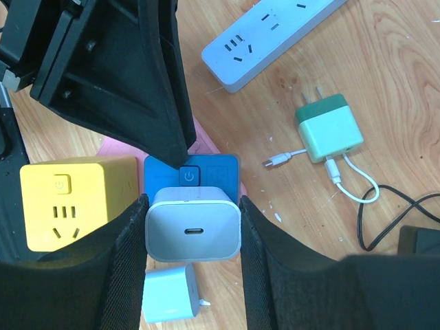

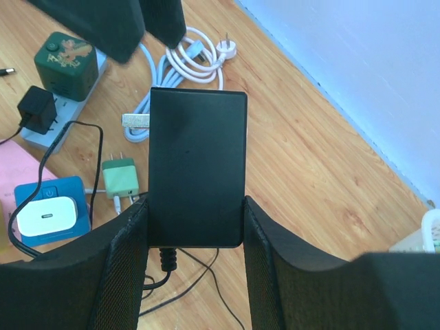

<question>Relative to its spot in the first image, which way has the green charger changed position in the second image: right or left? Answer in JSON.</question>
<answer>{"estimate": "left"}</answer>
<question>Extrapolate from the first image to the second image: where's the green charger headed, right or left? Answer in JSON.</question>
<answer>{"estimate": "left"}</answer>
